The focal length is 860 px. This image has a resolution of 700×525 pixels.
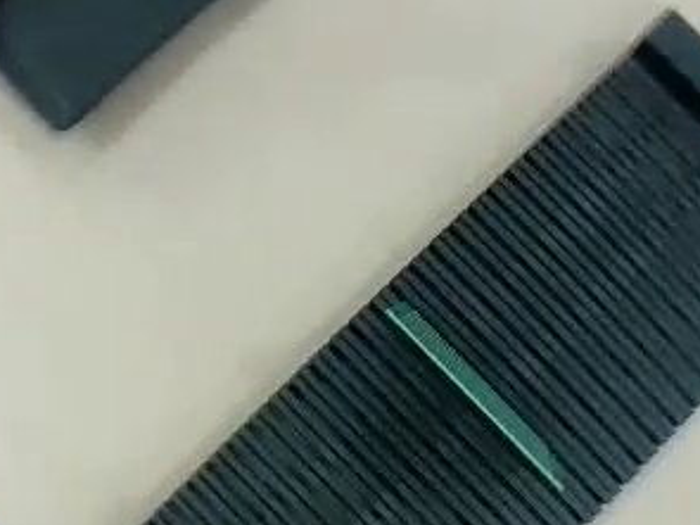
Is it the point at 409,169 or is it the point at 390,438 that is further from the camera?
the point at 409,169

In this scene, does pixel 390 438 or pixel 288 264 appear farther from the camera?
pixel 288 264

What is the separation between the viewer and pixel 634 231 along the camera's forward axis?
1.567 feet

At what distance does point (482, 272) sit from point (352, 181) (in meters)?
0.096

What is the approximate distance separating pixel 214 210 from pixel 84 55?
0.457 feet

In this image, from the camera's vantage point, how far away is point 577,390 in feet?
1.516

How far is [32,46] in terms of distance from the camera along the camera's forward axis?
525 mm

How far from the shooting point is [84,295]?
496mm

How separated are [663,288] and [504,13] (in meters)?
0.202

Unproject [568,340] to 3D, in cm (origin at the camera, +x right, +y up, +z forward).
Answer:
(12.3, -4.3, 46.7)

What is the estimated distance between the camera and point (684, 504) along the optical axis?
0.469 meters

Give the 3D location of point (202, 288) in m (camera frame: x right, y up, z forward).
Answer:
(-0.087, -0.014, 0.496)

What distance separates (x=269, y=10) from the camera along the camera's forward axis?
0.527 meters

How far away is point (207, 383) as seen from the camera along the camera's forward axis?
1.593ft

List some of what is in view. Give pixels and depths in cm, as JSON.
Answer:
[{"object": "rack", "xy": [615, 245], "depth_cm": 47.6}, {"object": "BCB", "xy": [473, 393], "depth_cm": 46.0}]

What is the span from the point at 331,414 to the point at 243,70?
21.9 cm

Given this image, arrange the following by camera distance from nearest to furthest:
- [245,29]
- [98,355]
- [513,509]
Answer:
1. [513,509]
2. [98,355]
3. [245,29]

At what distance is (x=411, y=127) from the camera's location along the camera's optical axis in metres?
0.512
